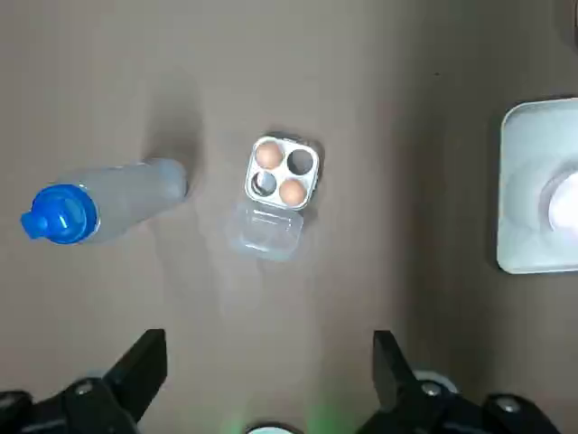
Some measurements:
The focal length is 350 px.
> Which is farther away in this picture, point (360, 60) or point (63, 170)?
point (63, 170)
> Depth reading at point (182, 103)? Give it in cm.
56.3 cm
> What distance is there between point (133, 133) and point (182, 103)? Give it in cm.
10.0 cm
